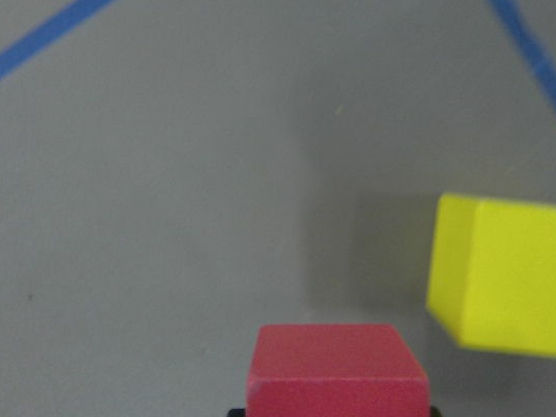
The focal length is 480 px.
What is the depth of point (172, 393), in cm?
22.6
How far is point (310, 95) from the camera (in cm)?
22.2
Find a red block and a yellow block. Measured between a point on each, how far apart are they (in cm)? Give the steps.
Red block: pixel (337, 369), depth ≈ 14.1 cm
Yellow block: pixel (523, 274), depth ≈ 16.9 cm
Offset in the image plane ≈ 7.1 cm
Depth offset = 16.9 - 14.1 = 2.8 cm
Straight-line distance = sqrt(offset in the image plane^2 + depth offset^2) = sqrt(7.1^2 + 2.8^2) = 7.6 cm
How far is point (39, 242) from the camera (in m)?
0.224
